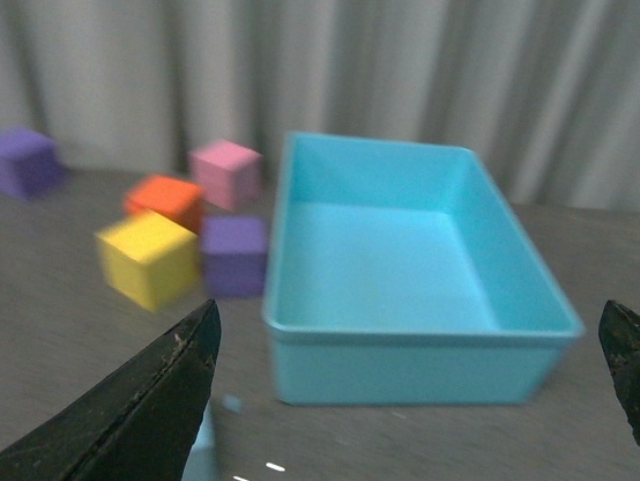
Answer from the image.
the turquoise bin at pixel (412, 293) horizontal offset from tool tip: 4.5 centimeters right
the turquoise bin at pixel (412, 293) forward distance from tips along the approach axis: 31.7 centimeters
